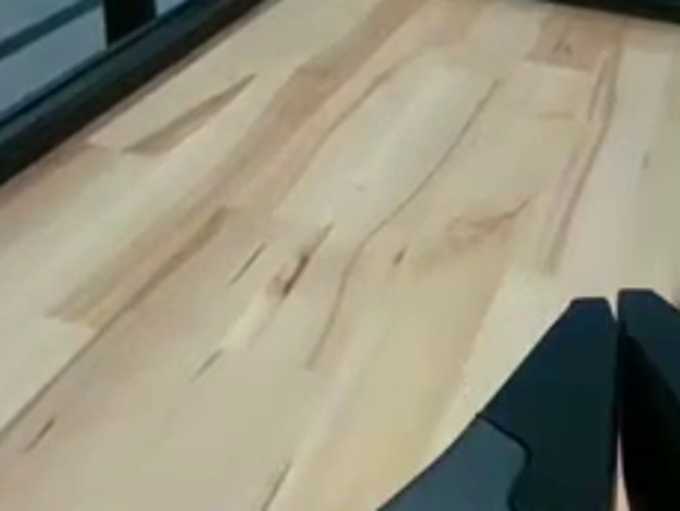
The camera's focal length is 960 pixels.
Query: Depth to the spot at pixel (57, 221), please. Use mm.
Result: Estimated at 431 mm.
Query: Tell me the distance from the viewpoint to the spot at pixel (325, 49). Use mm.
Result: Roughly 581 mm.
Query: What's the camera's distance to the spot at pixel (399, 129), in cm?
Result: 49.9 cm or so.
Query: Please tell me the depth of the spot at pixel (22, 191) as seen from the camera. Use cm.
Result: I'd estimate 44.8 cm.
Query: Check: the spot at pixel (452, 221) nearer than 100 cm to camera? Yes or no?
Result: yes
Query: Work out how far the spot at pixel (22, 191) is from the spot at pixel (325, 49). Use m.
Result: roughly 0.207 m
